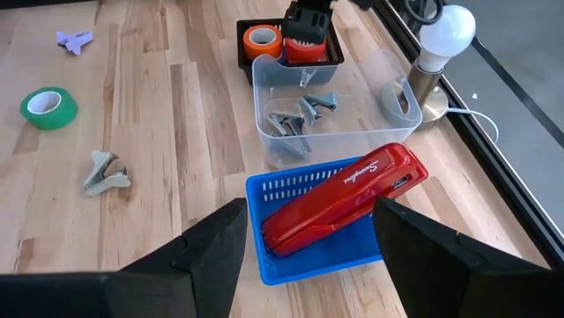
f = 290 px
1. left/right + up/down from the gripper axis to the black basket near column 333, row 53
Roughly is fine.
right: 60 millimeters / up: 51 millimeters
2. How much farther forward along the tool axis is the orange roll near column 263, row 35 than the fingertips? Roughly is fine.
409 millimeters
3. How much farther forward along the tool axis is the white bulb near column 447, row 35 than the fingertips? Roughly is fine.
257 millimeters
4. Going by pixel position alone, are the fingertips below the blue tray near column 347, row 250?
no
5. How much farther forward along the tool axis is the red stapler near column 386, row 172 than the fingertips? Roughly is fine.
128 millimeters
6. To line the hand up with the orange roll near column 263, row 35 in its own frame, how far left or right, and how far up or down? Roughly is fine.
left: 53 millimeters / up: 78 millimeters
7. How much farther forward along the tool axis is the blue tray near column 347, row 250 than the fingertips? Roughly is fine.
173 millimeters
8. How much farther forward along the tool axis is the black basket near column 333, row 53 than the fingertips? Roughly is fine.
384 millimeters
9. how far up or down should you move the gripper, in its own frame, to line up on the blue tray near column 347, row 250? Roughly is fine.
down: 157 millimeters
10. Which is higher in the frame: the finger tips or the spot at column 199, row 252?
the finger tips
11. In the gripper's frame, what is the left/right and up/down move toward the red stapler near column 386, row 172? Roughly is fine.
right: 72 millimeters / down: 42 millimeters
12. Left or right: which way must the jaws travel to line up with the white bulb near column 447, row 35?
right
